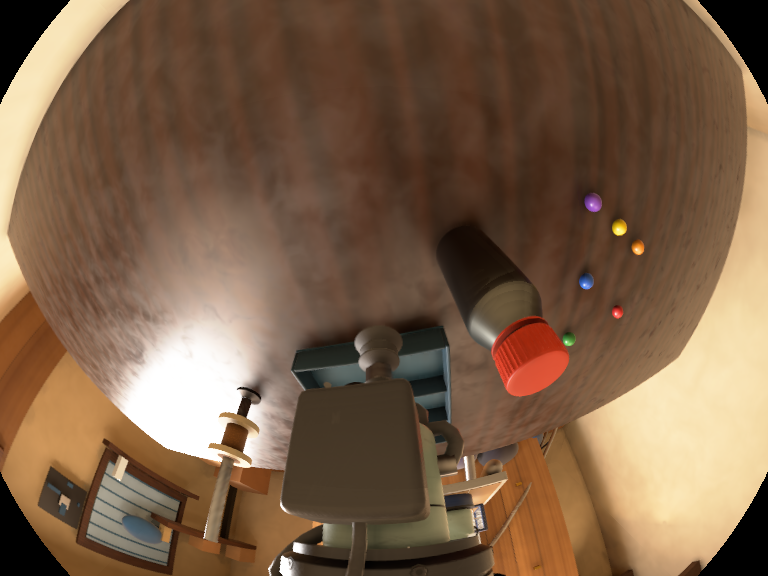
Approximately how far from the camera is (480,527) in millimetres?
686

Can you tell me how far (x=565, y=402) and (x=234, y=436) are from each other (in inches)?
22.67

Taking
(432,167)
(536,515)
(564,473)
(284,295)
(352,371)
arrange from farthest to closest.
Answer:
(564,473) → (536,515) → (352,371) → (284,295) → (432,167)

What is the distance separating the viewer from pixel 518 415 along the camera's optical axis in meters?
0.390

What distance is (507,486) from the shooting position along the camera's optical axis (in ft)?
6.151

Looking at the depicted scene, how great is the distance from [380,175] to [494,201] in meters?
0.093

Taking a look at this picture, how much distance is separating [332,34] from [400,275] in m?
0.201

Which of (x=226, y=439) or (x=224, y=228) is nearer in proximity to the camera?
(x=224, y=228)

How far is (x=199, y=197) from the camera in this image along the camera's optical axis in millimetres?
168

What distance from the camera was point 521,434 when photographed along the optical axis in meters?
0.452

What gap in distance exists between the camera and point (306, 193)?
0.177 meters

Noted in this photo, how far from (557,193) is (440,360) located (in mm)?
212

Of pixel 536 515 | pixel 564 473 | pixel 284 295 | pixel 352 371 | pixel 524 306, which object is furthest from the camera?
pixel 564 473

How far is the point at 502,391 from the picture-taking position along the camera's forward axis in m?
0.334

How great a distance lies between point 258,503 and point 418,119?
4.661 meters

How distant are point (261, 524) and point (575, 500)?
437.3 centimetres

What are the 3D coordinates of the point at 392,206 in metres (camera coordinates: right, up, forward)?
(0.006, 0.061, 0.186)

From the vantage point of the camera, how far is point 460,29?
4.31 inches

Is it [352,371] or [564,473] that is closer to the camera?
[352,371]

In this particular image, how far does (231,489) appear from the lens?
2292 mm

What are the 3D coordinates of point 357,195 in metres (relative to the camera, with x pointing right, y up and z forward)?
(-0.020, 0.068, 0.180)

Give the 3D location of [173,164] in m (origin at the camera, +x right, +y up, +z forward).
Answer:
(-0.180, 0.105, 0.149)

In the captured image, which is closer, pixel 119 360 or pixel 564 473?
pixel 119 360
